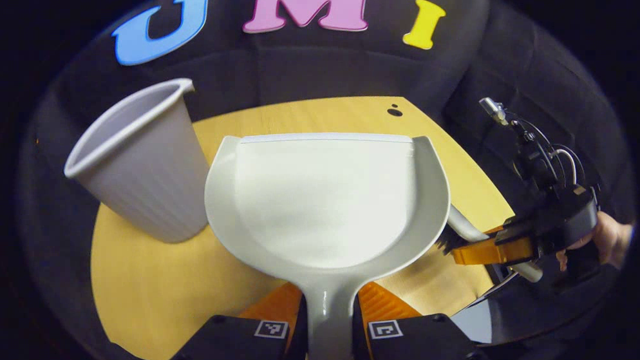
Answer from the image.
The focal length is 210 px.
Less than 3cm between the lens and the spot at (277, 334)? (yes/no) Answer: No
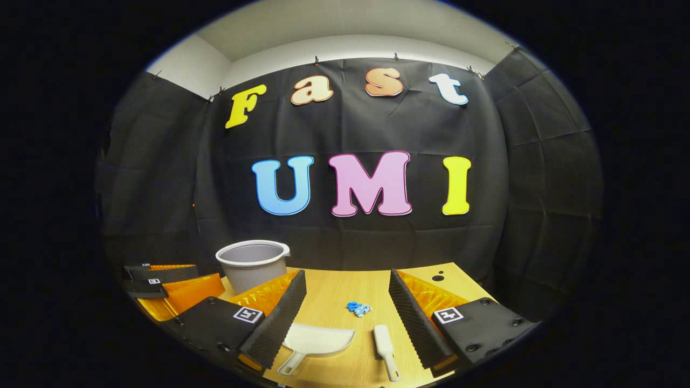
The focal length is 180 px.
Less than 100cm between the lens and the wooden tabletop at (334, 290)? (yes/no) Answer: Yes
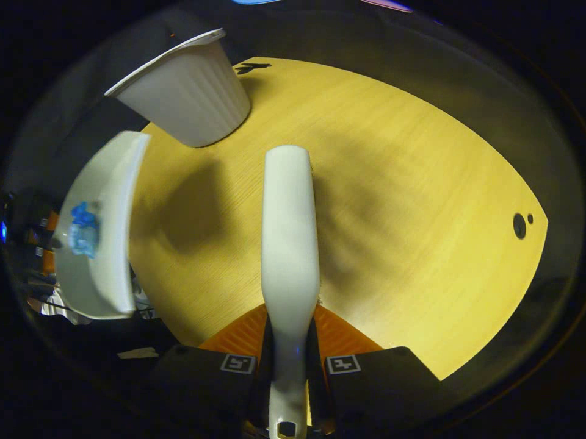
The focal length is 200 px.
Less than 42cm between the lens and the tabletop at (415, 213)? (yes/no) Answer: Yes
